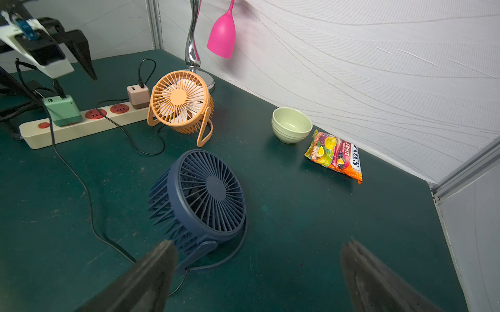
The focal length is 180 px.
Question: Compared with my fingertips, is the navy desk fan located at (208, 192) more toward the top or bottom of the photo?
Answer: The navy desk fan located at (208, 192) is nearer the top of the photo than the fingertips.

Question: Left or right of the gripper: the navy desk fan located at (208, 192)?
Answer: I'd say left.

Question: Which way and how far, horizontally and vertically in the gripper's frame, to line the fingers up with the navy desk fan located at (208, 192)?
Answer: You'd move 6.8 cm left and 6.2 cm down.

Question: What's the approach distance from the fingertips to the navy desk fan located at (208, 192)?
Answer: Around 12.8 cm forward.

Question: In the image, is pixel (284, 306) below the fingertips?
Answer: Yes.

